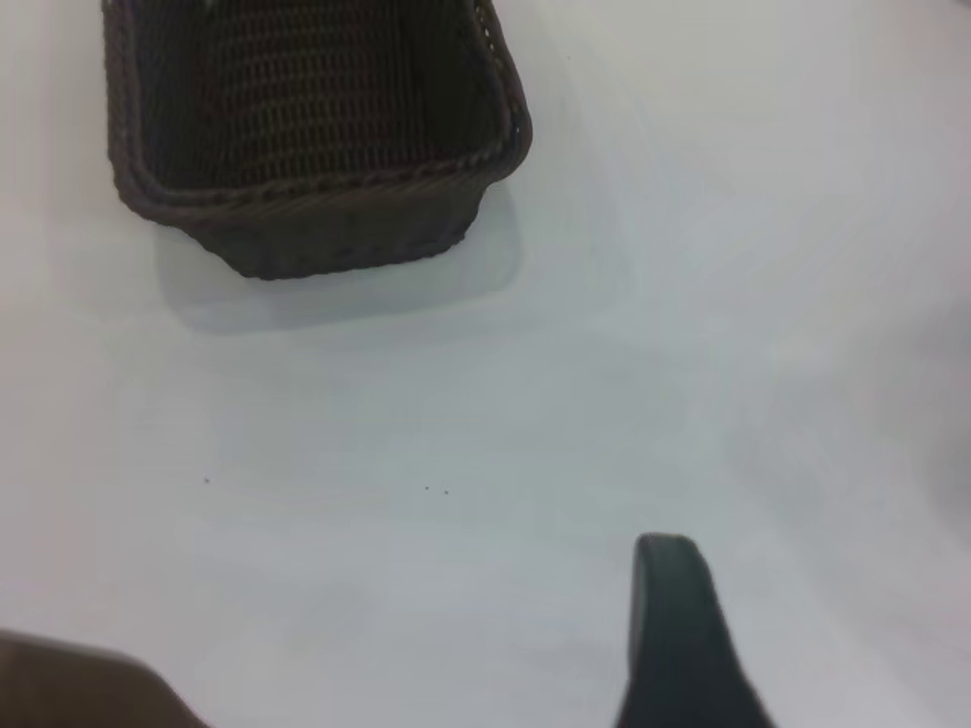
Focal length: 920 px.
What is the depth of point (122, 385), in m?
0.48
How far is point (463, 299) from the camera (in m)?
0.52
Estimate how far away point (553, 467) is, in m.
0.47
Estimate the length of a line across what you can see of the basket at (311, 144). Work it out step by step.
Physical span ≈ 19.9 cm
Edges: (108, 139), (531, 139)
Span in the image = 531 - 108 = 423 px
